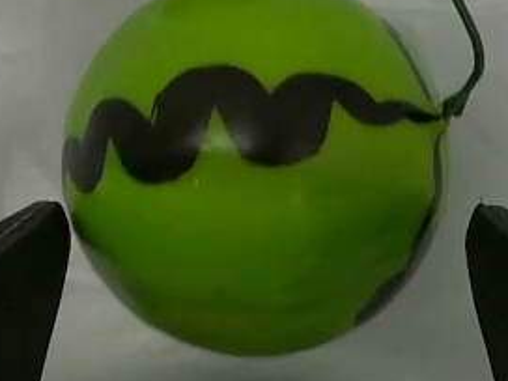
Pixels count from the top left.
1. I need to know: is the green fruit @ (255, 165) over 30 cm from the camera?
nope
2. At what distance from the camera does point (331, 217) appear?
12.1 cm
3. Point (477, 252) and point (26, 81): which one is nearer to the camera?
point (477, 252)
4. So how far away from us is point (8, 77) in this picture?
21.9 cm
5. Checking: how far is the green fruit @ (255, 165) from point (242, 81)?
1.4 cm
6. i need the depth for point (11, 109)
21.9 cm
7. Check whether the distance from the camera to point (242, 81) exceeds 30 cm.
nope
